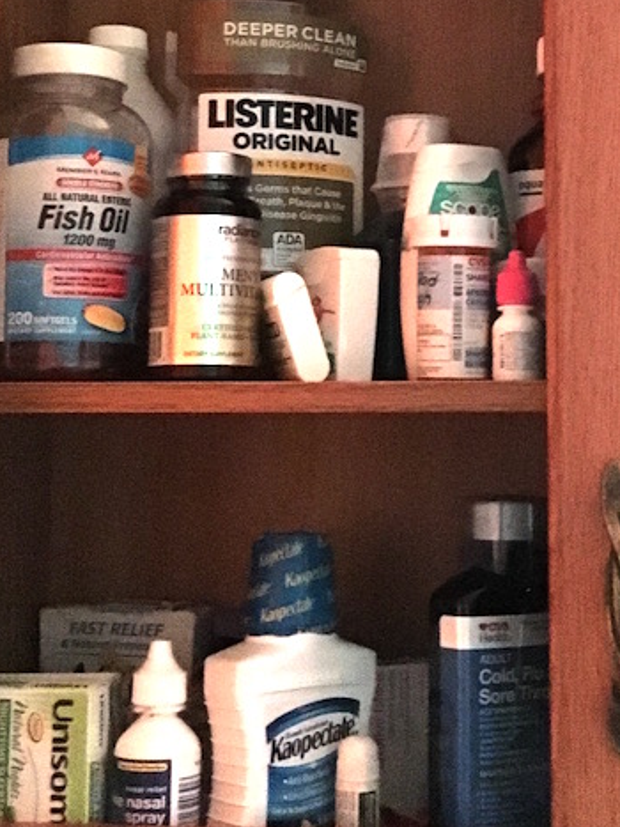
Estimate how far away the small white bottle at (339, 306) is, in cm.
71.4
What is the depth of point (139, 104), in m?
0.796
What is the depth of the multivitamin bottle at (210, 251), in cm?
69.3
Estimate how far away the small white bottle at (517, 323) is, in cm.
65.9
